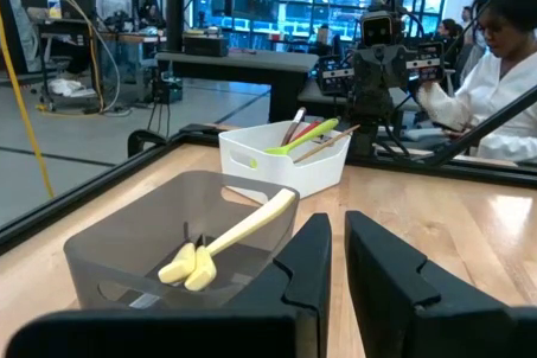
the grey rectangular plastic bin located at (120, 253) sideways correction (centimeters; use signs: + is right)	-17
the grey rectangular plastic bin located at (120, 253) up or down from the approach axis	down
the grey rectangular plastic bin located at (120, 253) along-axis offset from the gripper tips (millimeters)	192
